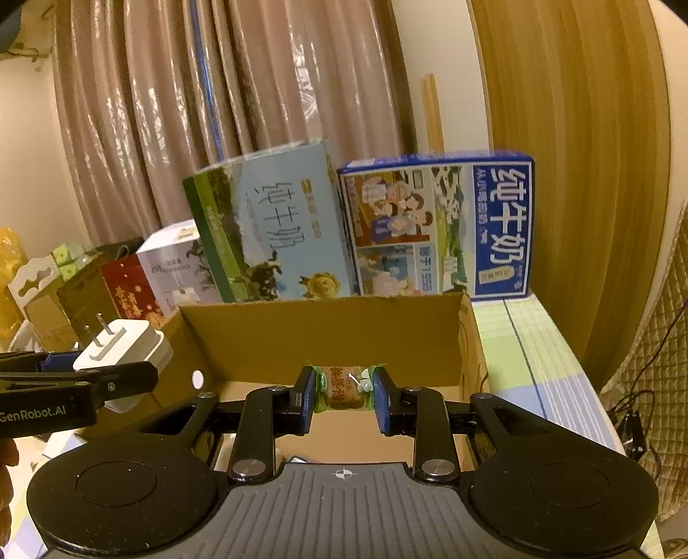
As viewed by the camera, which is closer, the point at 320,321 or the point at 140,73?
the point at 320,321

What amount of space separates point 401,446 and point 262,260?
308 mm

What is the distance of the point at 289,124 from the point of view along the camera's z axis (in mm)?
1179

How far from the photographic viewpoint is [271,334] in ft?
1.166

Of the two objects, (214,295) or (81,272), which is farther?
(81,272)

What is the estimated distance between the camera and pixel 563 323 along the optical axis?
2.000ft

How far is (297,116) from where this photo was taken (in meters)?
1.154

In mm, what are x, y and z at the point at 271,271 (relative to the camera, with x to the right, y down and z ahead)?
(-104, -38, 458)

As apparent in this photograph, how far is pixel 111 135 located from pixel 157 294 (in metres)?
1.348

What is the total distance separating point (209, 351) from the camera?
395mm

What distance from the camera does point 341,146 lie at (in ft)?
4.016

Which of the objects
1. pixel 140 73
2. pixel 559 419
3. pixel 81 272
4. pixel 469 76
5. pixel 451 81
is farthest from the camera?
pixel 140 73

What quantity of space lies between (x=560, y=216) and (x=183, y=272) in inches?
26.43

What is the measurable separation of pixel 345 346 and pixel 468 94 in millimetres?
506

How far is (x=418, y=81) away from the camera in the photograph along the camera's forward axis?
0.847m

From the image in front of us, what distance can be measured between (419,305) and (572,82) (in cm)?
51.1

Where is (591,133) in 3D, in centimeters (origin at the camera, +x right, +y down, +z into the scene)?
(45.9, -30.1, 40.1)

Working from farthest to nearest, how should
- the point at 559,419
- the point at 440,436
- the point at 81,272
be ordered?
1. the point at 81,272
2. the point at 559,419
3. the point at 440,436

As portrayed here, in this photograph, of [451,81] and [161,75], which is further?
[161,75]

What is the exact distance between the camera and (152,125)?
1.144 metres

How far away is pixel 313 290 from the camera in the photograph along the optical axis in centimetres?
47.4

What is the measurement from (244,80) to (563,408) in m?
1.461

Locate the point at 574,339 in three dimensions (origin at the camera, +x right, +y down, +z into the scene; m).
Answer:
(0.567, 0.103, 0.634)
